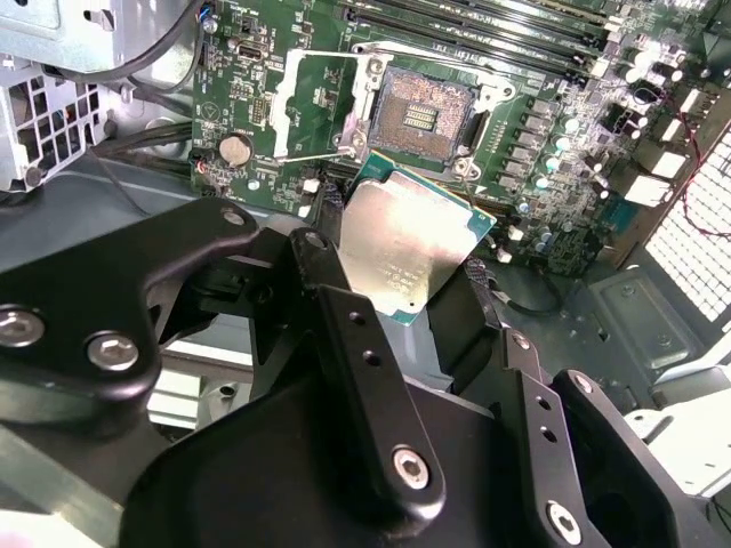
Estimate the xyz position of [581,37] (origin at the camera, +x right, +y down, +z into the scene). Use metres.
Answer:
(0.125, -0.134, 0.256)

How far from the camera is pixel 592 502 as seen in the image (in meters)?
0.096

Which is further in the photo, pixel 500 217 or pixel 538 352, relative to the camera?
pixel 500 217

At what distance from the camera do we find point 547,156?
0.975 feet

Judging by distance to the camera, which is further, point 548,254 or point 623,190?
point 548,254

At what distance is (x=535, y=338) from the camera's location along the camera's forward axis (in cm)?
29.1

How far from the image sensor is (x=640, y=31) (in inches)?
10.11

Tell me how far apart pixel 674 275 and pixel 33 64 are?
14.56 inches

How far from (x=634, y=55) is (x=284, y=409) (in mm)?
295

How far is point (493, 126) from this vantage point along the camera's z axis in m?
0.290

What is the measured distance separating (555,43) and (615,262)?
152 millimetres

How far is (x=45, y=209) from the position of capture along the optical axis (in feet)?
0.891

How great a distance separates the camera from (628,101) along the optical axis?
278 mm

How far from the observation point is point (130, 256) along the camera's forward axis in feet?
0.260

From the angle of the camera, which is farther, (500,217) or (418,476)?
(500,217)

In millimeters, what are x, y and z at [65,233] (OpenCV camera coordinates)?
(-173, -22, 259)

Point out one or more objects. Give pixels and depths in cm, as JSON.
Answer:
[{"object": "socket", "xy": [425, 109], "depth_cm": 28.3}, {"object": "chip", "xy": [419, 233], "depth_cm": 14.3}]

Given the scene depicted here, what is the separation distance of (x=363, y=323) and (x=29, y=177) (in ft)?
0.793
